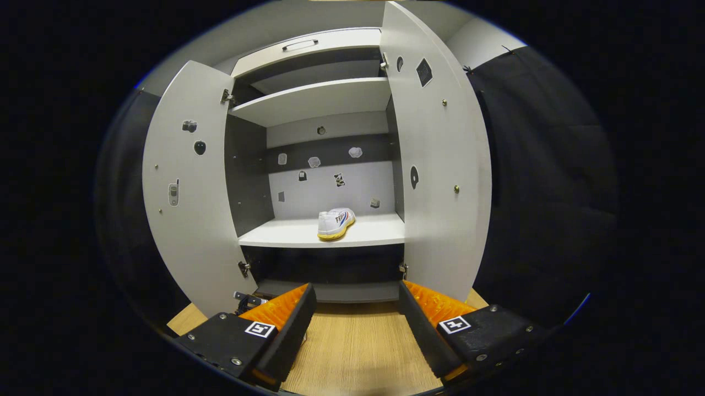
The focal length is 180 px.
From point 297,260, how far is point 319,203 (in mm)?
297

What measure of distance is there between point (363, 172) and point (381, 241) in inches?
13.59

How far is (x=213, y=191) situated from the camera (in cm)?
35.2

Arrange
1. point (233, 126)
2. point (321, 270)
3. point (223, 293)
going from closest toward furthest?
point (223, 293), point (233, 126), point (321, 270)

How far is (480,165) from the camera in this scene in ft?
0.365

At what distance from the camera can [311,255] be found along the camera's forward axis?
28.40 inches

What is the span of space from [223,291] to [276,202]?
1.542 ft

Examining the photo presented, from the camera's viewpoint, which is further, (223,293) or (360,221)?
(360,221)

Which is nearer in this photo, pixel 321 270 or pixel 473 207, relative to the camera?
pixel 473 207

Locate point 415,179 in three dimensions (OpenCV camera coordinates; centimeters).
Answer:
(10.5, -4.4, 28.6)

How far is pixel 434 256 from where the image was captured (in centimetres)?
21.9

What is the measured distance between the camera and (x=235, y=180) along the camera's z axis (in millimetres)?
458

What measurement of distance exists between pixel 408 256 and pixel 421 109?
0.332m

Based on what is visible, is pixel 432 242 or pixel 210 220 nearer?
pixel 432 242

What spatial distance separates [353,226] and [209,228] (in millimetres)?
419

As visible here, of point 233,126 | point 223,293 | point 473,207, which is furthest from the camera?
point 233,126

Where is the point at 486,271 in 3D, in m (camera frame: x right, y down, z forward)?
(0.864, 0.517, 0.814)

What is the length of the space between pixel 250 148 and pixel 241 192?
192 mm

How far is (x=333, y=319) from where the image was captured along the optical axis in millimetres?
469

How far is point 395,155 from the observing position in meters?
0.528

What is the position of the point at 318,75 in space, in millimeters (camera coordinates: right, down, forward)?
(-136, -558, 499)

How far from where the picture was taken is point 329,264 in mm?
644

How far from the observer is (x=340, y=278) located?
54.6cm
